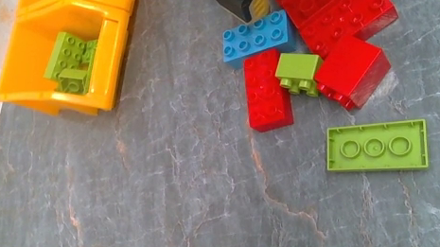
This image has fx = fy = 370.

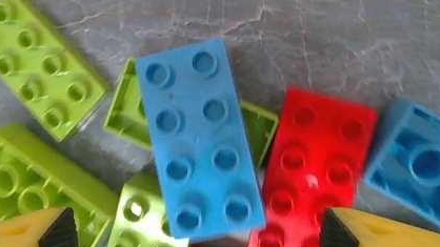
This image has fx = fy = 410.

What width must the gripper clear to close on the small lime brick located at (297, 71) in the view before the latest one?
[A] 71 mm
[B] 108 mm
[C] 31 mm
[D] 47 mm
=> C
